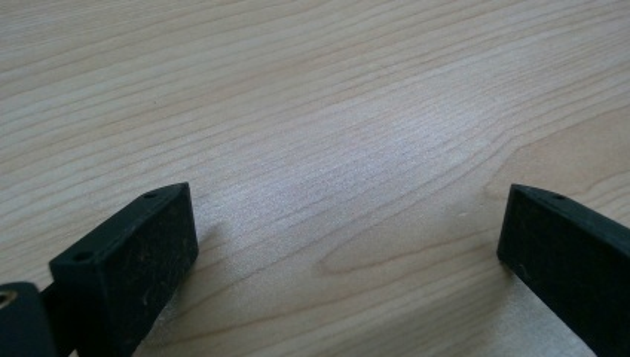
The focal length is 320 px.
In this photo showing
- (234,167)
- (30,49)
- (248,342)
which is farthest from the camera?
(30,49)

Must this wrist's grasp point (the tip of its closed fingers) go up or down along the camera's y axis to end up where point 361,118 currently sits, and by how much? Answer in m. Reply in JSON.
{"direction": "up", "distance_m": 0.030}

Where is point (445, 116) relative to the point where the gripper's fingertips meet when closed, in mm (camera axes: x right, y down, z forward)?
(40, -31, 8)

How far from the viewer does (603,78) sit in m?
0.130

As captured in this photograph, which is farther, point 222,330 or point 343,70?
point 343,70

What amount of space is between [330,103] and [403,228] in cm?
5.4

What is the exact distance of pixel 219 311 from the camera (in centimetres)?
9.2

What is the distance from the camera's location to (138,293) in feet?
0.213

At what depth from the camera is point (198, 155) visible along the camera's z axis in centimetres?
11.4

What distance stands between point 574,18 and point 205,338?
198mm

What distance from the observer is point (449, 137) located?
0.386ft

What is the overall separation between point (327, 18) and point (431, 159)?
0.266ft

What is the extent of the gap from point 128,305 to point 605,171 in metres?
0.149

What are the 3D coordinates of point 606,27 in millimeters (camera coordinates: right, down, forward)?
(130, -68, 143)

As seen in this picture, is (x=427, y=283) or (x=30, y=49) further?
(x=30, y=49)

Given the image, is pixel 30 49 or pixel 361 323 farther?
pixel 30 49

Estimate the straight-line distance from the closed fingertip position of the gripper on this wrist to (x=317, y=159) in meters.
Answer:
0.017

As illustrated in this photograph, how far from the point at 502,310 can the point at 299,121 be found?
8.9cm

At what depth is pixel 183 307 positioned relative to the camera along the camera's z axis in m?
0.093

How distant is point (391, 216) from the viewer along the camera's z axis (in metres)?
0.105

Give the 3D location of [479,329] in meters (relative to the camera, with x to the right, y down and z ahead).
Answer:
(0.046, 0.042, 0.090)

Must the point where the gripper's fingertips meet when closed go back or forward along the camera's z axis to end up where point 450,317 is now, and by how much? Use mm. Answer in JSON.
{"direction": "back", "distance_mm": 22}

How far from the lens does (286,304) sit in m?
0.093

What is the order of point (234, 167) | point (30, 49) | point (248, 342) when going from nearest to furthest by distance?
point (248, 342) < point (234, 167) < point (30, 49)

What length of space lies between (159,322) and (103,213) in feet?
0.135

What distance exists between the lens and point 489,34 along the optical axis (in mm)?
141

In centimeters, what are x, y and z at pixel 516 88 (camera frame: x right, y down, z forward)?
(8.0, -3.6, 12.8)
